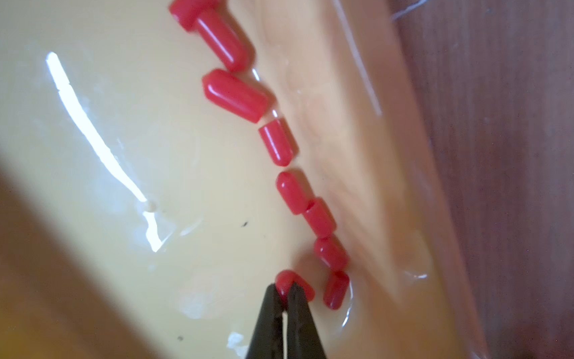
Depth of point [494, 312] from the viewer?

13.9 cm.

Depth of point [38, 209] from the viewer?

9.5 cm.

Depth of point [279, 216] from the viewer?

10.4 cm.

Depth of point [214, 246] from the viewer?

10.7 cm.

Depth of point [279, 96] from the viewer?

8.7 cm.

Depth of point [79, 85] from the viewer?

8.6 cm.

